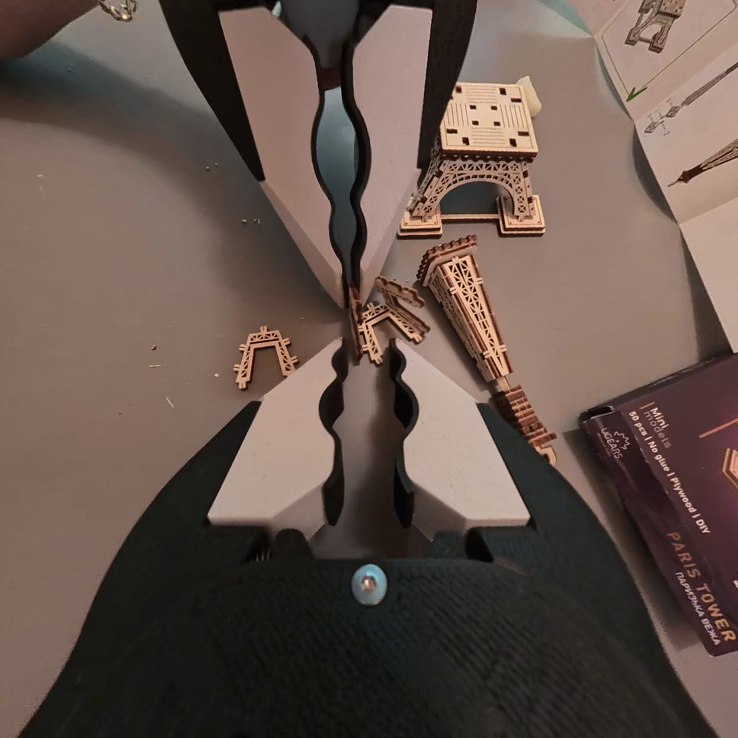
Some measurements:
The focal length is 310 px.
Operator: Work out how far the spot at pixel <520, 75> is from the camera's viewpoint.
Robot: 0.216 m.
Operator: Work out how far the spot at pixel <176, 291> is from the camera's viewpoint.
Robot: 0.167 m.
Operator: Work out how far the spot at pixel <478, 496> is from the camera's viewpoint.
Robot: 0.067 m.
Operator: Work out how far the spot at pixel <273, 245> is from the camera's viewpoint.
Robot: 0.176 m.
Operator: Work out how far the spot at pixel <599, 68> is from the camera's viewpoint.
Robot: 0.218 m.
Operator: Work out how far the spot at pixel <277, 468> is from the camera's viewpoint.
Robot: 0.073 m.
